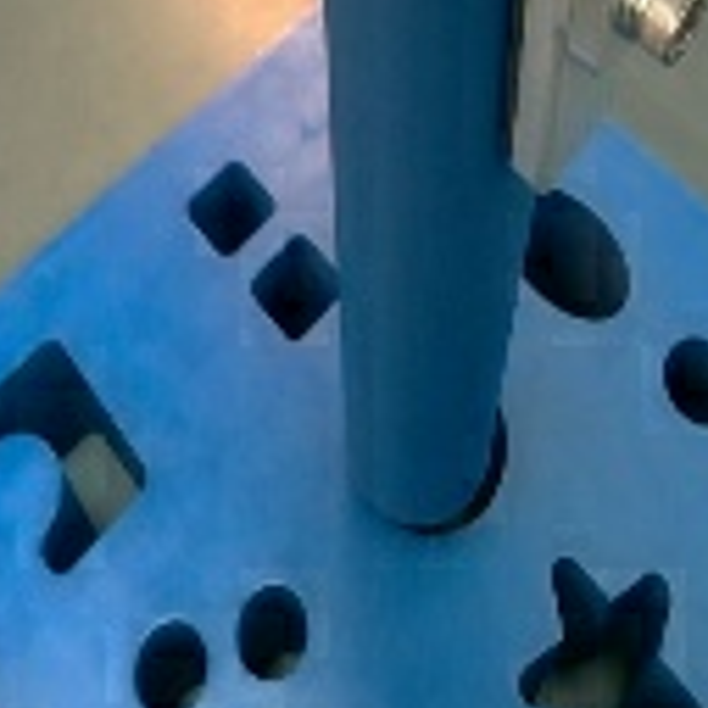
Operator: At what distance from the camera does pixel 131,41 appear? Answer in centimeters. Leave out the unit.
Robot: 37.0
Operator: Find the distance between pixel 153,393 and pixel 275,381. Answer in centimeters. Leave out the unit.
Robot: 3.5
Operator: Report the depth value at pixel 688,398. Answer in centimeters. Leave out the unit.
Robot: 27.3
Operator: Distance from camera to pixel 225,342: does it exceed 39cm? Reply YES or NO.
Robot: NO
